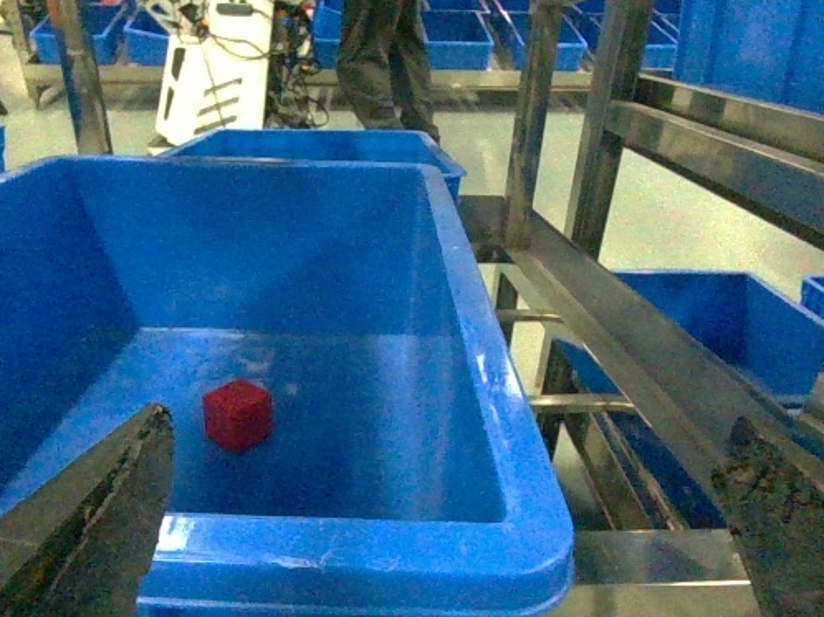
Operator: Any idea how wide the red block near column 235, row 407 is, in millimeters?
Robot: 49mm.
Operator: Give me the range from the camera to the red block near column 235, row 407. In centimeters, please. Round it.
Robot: 47cm.
